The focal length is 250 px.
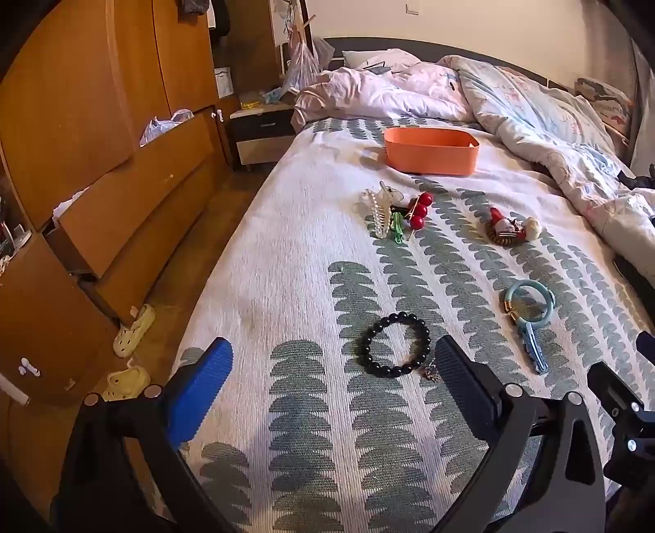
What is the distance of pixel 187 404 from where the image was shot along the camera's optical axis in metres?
0.066

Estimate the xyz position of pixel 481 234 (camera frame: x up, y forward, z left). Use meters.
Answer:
(0.048, 0.324, -0.226)

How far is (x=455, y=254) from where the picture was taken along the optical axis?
0.957 ft

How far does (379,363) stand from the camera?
0.667 feet

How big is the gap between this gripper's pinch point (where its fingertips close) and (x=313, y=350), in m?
0.090

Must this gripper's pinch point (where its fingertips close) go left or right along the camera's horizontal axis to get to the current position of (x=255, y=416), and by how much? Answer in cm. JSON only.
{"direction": "left", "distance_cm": 5.8}

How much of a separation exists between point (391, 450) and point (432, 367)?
0.081 meters

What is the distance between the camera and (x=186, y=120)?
2.593ft

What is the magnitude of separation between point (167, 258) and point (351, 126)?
846mm

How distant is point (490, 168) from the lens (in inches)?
18.40

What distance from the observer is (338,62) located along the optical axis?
46.32 inches

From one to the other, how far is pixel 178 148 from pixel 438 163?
90.3 centimetres

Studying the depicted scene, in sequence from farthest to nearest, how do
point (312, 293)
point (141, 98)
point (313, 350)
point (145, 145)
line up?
point (141, 98) > point (145, 145) > point (312, 293) > point (313, 350)

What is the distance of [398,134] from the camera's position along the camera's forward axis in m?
0.520

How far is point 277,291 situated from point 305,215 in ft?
0.473

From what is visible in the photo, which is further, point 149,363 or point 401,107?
point 401,107

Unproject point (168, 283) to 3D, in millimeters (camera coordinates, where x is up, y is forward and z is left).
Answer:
(-66, 899, 662)

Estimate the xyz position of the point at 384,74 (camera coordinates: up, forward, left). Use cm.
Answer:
(87.5, 88.7, -25.5)

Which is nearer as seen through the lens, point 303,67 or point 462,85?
point 462,85

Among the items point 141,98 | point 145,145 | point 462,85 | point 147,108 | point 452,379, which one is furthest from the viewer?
point 462,85

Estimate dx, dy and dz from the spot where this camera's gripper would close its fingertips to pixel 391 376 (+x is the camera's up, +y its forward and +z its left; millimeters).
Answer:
(-56, 61, -53)

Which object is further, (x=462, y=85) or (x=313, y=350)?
(x=462, y=85)

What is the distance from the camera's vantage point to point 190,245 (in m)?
1.065

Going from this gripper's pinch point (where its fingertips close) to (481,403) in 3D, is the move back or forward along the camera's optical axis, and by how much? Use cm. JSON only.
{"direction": "back", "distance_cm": 6.7}

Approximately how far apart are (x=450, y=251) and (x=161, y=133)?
1.008 metres

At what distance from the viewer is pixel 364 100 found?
754mm

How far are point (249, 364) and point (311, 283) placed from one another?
0.352 ft
